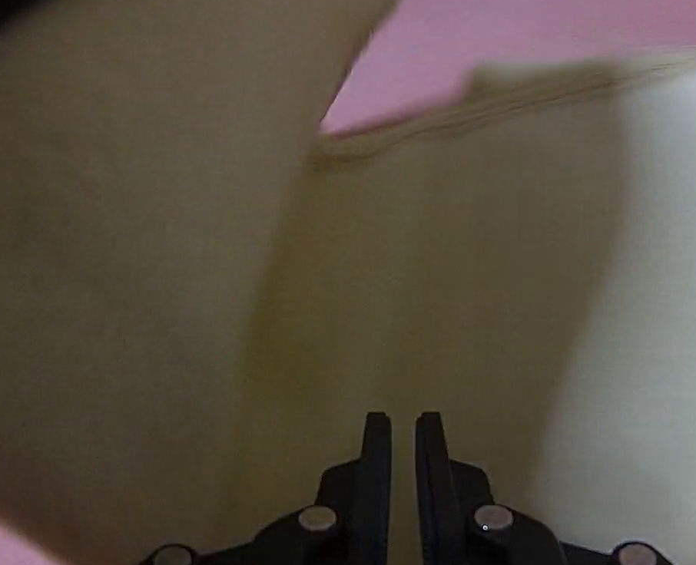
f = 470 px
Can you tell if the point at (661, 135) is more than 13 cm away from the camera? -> Yes.
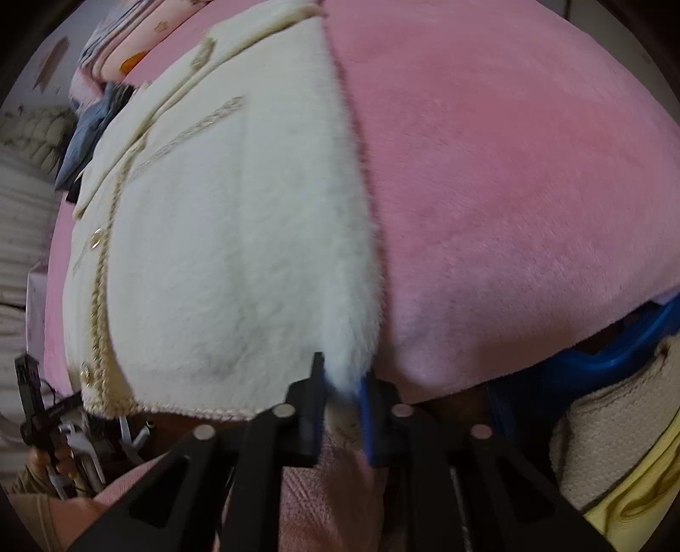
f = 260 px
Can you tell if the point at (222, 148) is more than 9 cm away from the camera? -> Yes.
